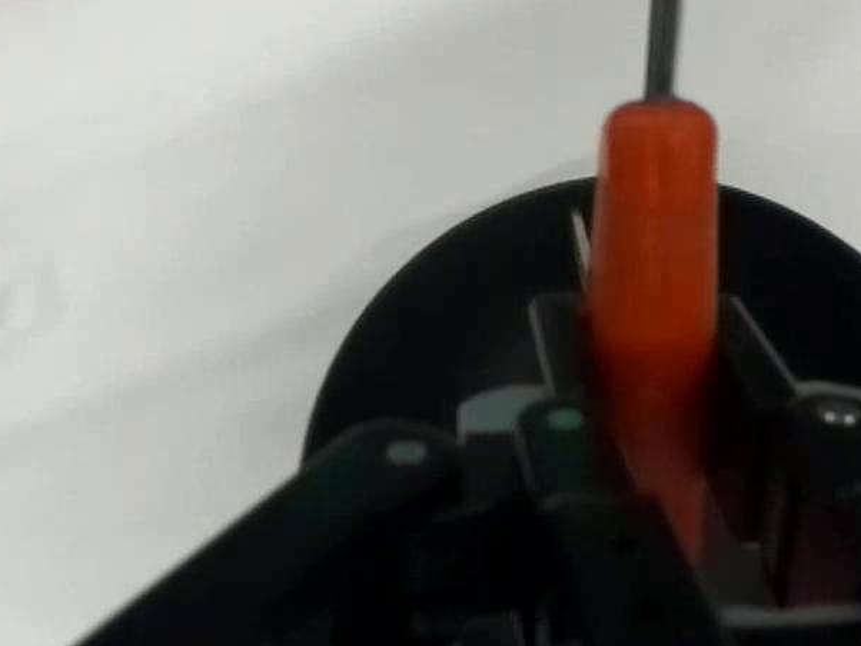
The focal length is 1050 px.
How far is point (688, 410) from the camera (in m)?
0.151
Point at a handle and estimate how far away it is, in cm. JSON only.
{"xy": [658, 212], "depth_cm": 14.7}
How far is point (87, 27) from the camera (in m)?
0.412
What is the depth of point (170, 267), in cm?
38.8
